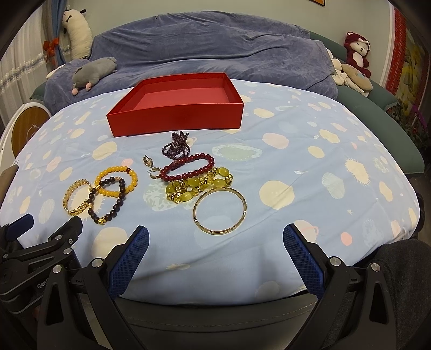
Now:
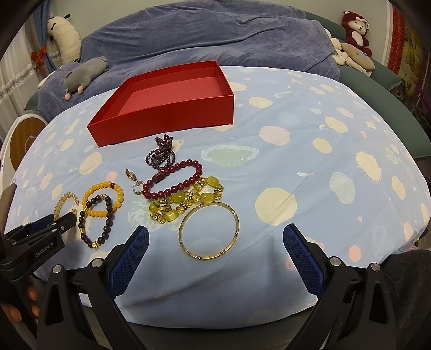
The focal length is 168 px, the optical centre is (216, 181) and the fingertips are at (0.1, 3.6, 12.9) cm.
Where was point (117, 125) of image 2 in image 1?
[134, 119]
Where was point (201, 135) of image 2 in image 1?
[212, 135]
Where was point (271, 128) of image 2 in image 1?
[272, 134]
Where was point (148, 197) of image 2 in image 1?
[166, 180]
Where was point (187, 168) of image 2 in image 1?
[200, 160]
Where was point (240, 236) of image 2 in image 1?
[247, 216]
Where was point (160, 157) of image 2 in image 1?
[176, 149]
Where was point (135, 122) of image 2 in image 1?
[153, 117]
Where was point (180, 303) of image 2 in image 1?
[191, 274]
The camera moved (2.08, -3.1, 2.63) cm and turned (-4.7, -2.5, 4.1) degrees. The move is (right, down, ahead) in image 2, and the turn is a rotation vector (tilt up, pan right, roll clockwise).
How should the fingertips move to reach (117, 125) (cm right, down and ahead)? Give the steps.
Match in image 1: (134, 119)
Lens distortion: too large to triangulate
Estimated depth ≈ 21.6 cm
Right of the camera ≈ -15.3 cm
Down from the camera ≈ -8.6 cm
Offset = (right, down, depth) - fingertips = (-15.3, -8.6, 21.6) - (0.1, 3.6, 12.9) = (-15.4, -12.2, 8.7) cm
Between the fingers? no
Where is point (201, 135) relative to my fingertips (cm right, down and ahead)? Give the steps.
Match in image 1: (212, 135)
Lens distortion: small
Corrected for the turn = (212, 135) rotated by (4.7, 2.5, -4.1) degrees = (215, 120)
Parallax in y = 120 - 135 = -15 px
Pixels from centre = 120 - 181 = -61 px
Depth = (focal length × move down - pixels from centre × move ahead) / parallax = (168 × (-3.1) - (-61) × 2.63) / (-15) = (-520.8 - (-160.43)) / (-15) = -360.37 / (-15) = 24.0 cm
Right of the camera ≈ -2.2 cm
Down from the camera ≈ -6.8 cm
Offset = (right, down, depth) - fingertips = (-2.2, -6.8, 24.0) - (0.1, 3.6, 12.9) = (-2.3, -10.4, 11.1) cm
Between the fingers? no
